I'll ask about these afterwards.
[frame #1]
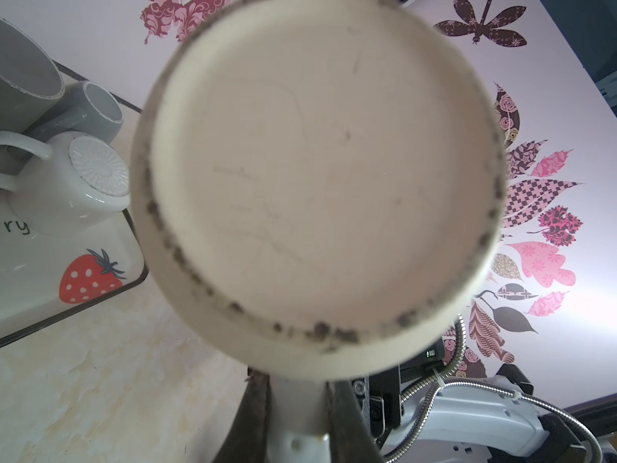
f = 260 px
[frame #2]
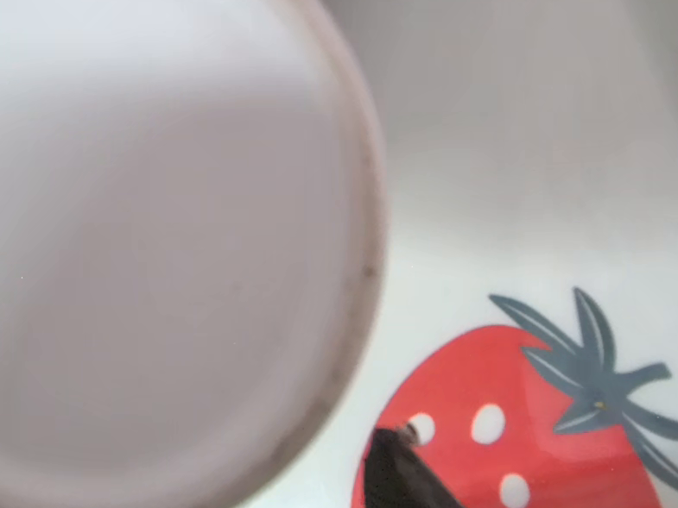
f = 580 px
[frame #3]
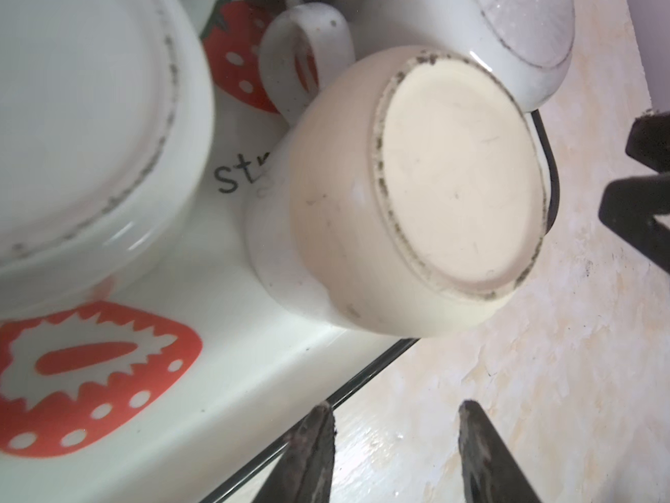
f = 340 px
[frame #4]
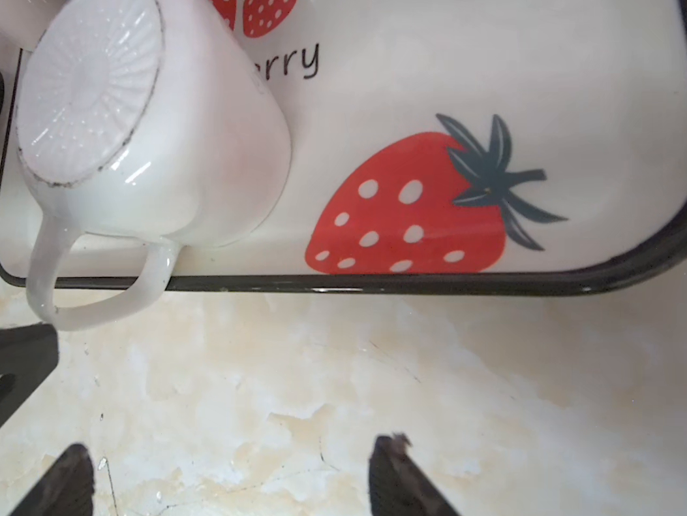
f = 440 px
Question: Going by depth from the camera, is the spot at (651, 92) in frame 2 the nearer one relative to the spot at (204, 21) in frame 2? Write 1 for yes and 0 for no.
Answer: 0

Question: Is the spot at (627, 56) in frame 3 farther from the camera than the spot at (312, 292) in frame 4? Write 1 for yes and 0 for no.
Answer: 1

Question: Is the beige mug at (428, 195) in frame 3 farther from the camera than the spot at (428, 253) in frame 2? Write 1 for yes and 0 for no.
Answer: 0

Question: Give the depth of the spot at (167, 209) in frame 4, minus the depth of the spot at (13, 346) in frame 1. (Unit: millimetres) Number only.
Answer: -84

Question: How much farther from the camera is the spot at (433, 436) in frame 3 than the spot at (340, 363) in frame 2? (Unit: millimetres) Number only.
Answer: 120

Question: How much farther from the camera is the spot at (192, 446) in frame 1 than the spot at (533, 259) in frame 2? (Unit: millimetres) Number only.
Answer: 184

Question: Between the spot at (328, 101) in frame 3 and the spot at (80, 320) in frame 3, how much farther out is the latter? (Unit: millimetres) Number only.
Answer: 47

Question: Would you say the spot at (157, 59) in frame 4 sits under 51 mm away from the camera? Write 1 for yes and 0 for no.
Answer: 0

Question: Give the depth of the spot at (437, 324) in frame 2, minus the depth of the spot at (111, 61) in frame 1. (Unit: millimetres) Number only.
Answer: -301

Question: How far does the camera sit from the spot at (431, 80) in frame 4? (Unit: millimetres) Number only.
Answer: 187

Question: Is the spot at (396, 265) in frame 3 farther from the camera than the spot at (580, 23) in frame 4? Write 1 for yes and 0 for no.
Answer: 0

